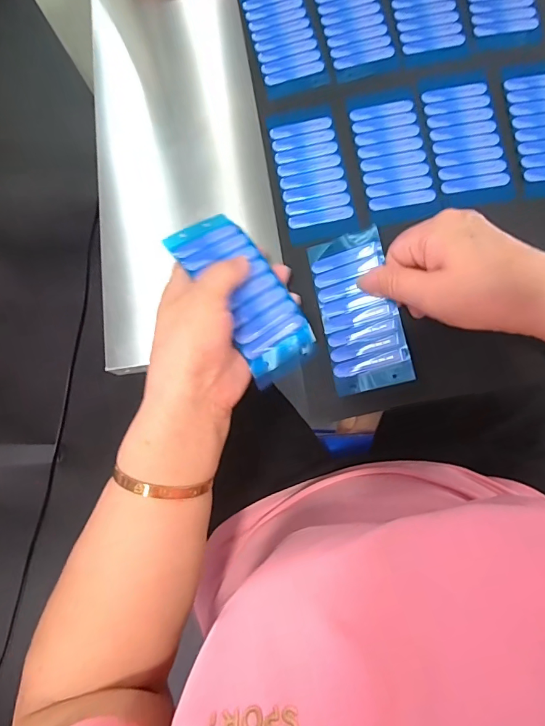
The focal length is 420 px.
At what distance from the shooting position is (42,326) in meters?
1.046

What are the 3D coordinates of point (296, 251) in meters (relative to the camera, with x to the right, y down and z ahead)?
(0.019, -0.088, 0.334)

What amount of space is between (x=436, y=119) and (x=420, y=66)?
54 millimetres

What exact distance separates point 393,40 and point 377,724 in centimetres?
46.1

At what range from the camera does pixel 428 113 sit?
13.68 inches

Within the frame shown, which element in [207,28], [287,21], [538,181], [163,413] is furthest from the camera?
[207,28]

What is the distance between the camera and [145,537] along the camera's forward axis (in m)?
0.251

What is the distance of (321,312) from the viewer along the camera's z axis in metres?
0.321

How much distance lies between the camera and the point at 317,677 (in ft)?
0.556

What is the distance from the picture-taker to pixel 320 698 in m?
0.162

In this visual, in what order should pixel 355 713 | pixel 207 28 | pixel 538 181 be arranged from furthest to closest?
pixel 207 28 → pixel 538 181 → pixel 355 713

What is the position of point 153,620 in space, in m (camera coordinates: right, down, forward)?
(-0.072, 0.157, 0.258)

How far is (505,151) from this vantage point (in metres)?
0.335

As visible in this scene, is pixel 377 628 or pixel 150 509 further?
pixel 150 509

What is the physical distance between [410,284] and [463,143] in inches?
6.22

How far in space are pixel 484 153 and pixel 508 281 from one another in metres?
0.166

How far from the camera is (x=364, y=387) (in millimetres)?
299

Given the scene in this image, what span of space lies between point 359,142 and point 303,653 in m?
0.351

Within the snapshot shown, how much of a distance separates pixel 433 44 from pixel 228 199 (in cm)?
38.6

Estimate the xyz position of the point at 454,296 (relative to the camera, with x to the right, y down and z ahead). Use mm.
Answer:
(108, -40, 253)

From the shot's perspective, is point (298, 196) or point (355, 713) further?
point (298, 196)

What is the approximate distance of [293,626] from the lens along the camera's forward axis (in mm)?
191

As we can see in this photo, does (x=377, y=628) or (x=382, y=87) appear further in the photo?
(x=382, y=87)
